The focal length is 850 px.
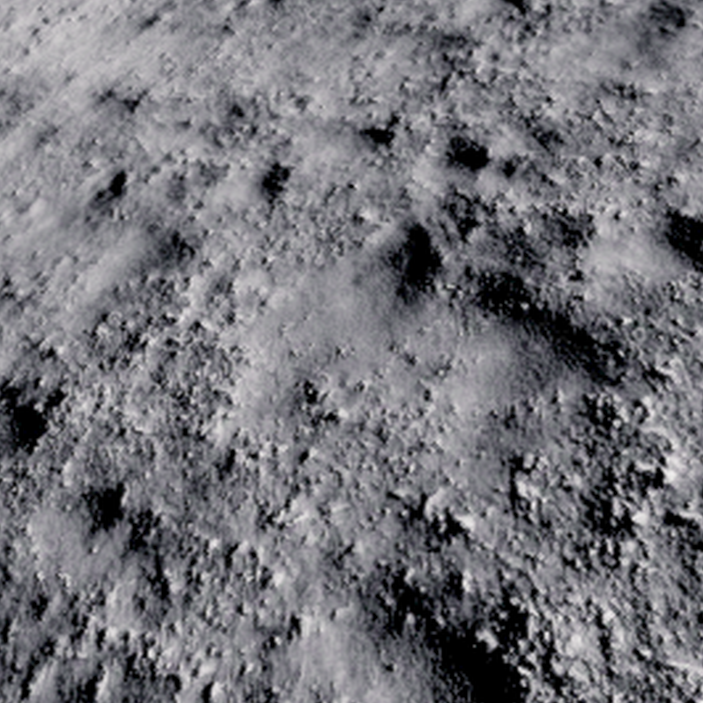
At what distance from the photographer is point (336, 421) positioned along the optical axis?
17.3 ft

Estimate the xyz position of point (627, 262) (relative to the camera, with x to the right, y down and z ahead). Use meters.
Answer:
(1.82, -0.55, 5.47)

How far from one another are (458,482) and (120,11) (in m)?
12.3

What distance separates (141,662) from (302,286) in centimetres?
318

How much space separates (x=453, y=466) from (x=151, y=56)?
942cm

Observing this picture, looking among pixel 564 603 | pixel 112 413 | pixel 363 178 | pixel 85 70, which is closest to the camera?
pixel 564 603

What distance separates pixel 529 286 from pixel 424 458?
159cm

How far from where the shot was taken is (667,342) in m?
4.76

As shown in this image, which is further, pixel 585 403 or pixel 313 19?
pixel 313 19

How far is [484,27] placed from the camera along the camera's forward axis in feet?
31.8

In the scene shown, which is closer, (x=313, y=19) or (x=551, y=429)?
(x=551, y=429)

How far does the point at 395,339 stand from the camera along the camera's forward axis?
5.72 m

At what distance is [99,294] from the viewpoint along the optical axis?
24.9 ft

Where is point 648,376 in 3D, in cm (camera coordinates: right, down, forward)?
(167, 16, 460)

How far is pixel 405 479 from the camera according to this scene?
4.66 metres

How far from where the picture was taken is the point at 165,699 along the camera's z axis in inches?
162

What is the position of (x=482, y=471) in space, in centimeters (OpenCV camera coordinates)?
(72, 67, 450)

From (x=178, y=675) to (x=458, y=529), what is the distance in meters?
1.59

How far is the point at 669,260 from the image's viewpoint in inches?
210

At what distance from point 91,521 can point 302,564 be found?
1599 millimetres

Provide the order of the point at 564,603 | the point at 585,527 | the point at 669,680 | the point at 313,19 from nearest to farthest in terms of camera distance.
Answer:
the point at 669,680 → the point at 564,603 → the point at 585,527 → the point at 313,19

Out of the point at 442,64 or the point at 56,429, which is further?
the point at 442,64

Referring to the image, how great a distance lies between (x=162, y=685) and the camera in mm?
4191
